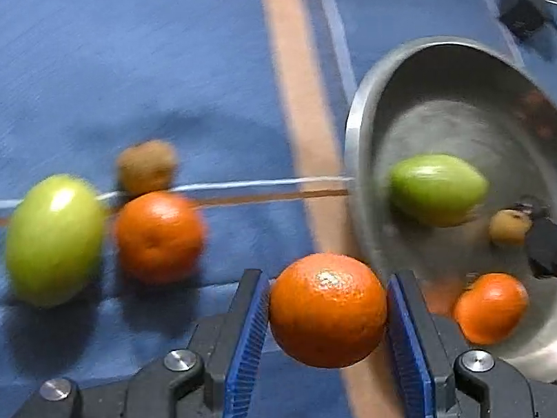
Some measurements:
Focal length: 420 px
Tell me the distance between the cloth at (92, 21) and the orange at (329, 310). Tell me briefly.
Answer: ~191 mm
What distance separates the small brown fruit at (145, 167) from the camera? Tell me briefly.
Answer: The small brown fruit at (145, 167) sits about 163 mm away.
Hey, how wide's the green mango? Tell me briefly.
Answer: Roughly 48 mm.
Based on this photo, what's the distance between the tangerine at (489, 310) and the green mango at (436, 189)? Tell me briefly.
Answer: The distance is about 69 mm.
